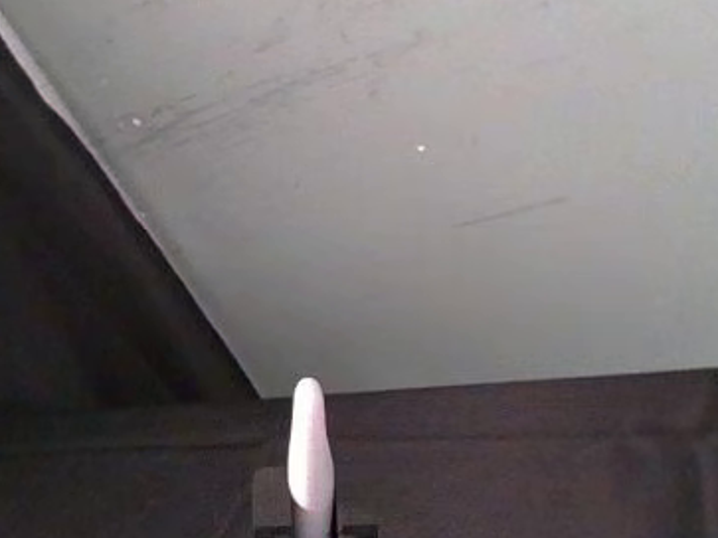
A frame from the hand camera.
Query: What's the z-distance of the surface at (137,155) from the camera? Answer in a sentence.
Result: The depth of the surface at (137,155) is 36.6 in.
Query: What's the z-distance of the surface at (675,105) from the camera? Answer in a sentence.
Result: The depth of the surface at (675,105) is 25.5 in.
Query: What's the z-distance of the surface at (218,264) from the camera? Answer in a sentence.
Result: The depth of the surface at (218,264) is 39.0 in.
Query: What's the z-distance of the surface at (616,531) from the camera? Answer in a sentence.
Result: The depth of the surface at (616,531) is 14.1 in.
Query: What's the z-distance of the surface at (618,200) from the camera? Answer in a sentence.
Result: The depth of the surface at (618,200) is 28.3 in.
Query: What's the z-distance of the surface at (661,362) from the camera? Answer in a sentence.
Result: The depth of the surface at (661,362) is 31.9 in.
